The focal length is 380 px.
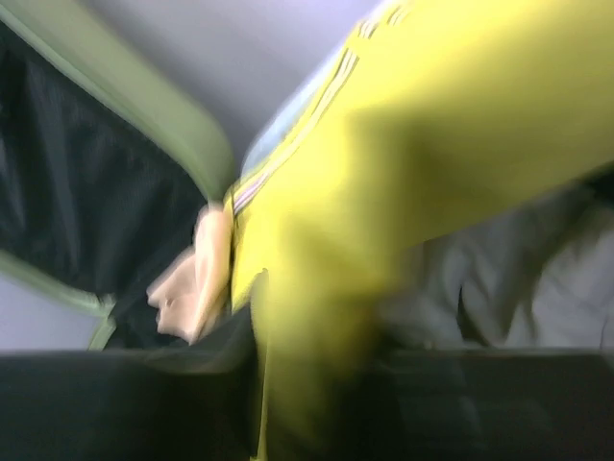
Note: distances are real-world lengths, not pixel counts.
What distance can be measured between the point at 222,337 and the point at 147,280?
1.378 ft

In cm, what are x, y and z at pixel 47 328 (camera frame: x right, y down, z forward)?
(-41.8, 15.9, 59.6)

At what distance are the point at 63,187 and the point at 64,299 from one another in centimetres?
24.3

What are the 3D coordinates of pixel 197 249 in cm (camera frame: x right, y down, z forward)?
(-8.8, 1.5, 30.1)

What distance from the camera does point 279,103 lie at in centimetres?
51.5

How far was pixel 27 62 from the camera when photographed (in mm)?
321

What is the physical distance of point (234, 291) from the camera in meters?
0.261

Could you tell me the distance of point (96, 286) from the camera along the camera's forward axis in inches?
22.17

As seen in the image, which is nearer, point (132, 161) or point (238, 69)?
point (132, 161)

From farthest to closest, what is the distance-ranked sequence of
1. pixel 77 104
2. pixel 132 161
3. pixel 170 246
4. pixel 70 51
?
pixel 170 246 → pixel 132 161 → pixel 77 104 → pixel 70 51

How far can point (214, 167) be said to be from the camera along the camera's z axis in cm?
35.1

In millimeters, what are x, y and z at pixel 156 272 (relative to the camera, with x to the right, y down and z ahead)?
(-182, 50, 451)

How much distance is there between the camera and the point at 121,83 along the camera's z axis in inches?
12.19

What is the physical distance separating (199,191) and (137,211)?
3.99 inches

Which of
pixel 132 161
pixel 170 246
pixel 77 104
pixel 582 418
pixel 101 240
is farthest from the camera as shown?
pixel 101 240

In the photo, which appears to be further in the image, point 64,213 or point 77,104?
point 64,213

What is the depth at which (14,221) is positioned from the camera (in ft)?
1.603

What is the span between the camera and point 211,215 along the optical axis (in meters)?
0.284

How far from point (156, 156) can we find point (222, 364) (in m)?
0.330

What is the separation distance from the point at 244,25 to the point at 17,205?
0.357 meters

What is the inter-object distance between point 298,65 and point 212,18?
113 mm

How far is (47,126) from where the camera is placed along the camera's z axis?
0.367 meters
